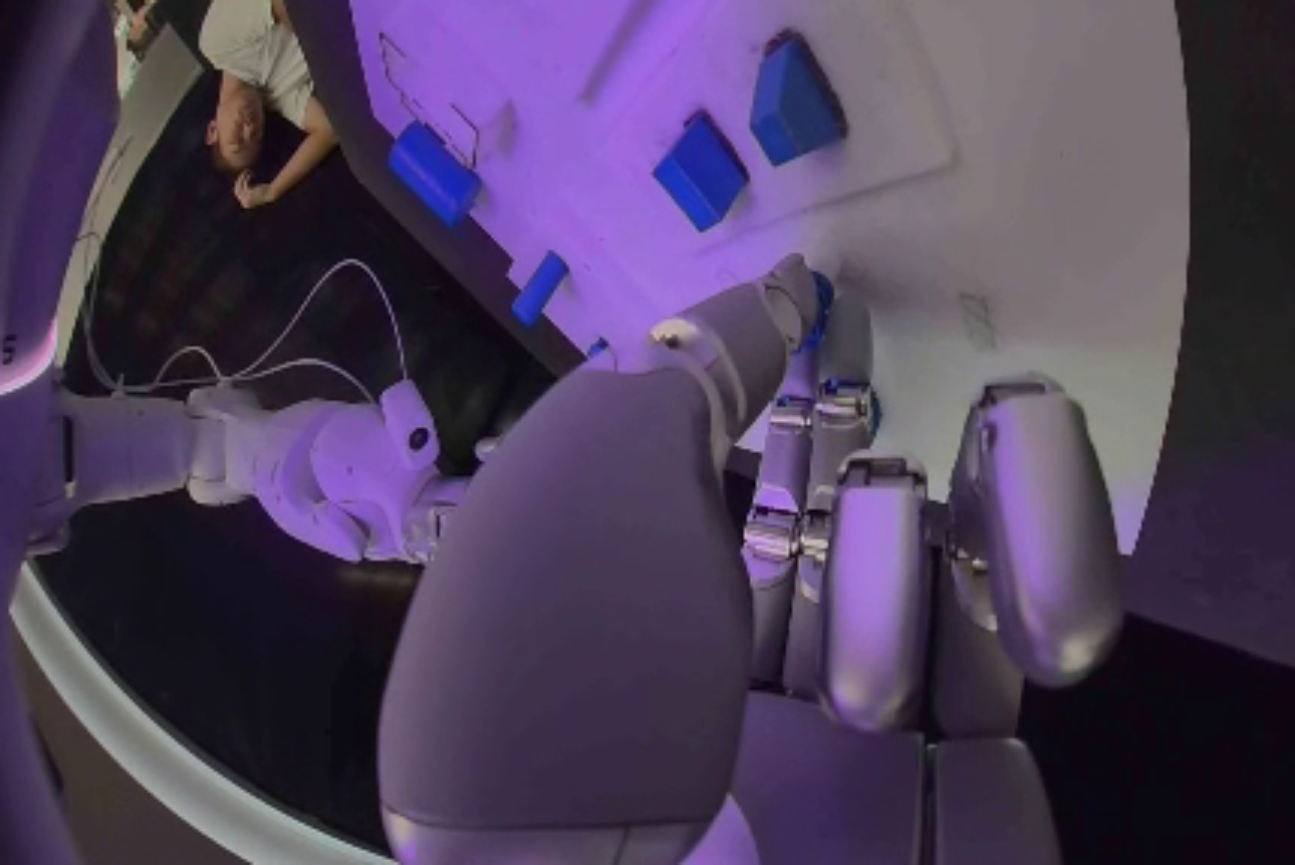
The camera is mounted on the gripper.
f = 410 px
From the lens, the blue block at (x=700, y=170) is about 102 millimetres away.
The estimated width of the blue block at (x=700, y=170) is 20 millimetres.
